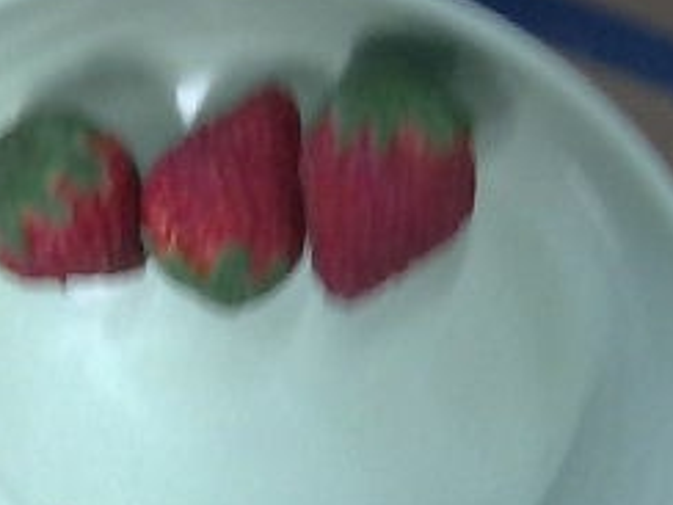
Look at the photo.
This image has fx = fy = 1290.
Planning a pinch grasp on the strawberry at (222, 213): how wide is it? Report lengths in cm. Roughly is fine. Approx. 3 centimetres.
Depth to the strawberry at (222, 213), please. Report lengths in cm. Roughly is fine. Approx. 22 centimetres.
